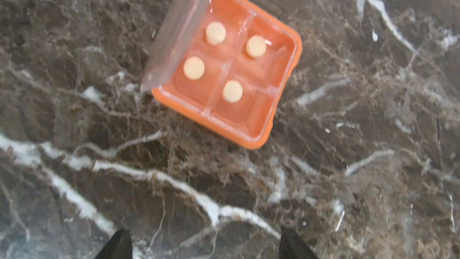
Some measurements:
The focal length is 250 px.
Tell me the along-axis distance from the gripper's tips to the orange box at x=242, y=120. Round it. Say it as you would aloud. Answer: five centimetres
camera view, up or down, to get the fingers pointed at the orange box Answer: up
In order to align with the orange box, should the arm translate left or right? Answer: right
